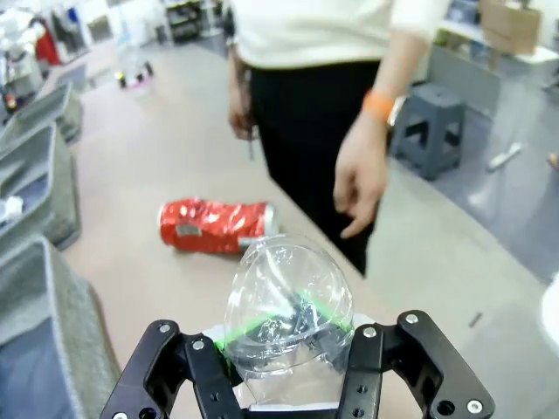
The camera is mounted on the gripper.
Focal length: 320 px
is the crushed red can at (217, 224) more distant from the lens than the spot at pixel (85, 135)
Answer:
No.
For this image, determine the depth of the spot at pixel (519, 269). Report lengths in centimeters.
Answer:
122.5 cm.
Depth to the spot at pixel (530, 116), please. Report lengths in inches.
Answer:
87.0 in.
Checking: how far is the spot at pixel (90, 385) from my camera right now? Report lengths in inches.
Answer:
7.8 in.
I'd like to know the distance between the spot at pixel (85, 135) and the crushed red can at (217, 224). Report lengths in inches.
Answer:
20.9 in.
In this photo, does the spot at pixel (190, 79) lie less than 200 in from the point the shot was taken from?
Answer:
Yes.
